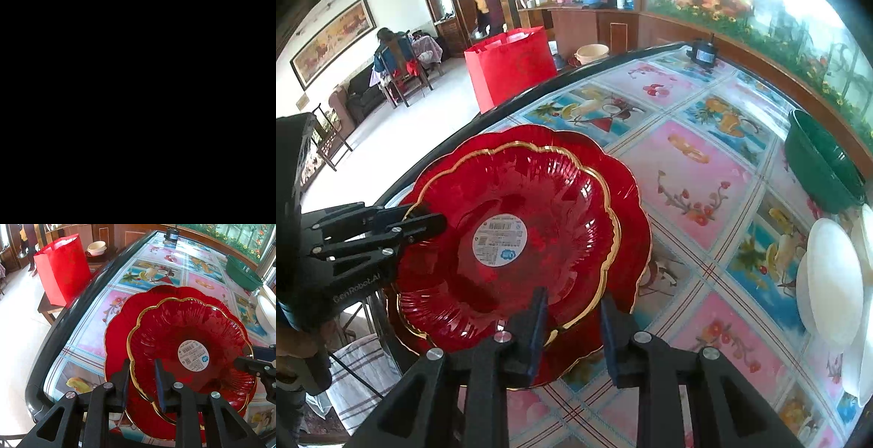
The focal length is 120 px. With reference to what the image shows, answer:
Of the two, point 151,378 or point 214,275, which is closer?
point 151,378

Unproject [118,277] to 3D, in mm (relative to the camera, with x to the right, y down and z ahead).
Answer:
(-42, -125, 244)

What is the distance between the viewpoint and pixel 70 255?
0.376 metres

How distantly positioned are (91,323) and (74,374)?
82 mm

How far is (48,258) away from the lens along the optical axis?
0.303m

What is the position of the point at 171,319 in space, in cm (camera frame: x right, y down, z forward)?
(4.3, -2.1, 15.4)

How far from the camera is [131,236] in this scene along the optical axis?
1033 millimetres

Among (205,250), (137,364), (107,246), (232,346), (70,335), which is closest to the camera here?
(137,364)

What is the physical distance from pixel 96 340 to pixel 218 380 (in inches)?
6.79

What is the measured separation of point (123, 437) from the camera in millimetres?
106

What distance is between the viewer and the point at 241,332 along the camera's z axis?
0.133 meters

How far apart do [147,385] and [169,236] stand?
0.583 meters

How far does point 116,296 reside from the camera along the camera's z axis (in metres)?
0.214

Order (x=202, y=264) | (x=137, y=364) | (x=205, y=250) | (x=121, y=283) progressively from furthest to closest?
(x=205, y=250), (x=202, y=264), (x=121, y=283), (x=137, y=364)

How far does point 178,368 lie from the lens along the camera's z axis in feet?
0.445

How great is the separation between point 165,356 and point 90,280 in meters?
0.213

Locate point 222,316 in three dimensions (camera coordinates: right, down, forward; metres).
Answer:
(0.122, -0.028, 0.149)

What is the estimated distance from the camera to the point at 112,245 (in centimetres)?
115.7

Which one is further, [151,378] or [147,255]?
[147,255]

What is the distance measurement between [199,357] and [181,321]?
5.3cm

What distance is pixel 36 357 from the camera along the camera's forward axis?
0.147 m

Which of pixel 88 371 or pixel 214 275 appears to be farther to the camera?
pixel 214 275

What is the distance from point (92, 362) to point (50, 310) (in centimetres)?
61.0
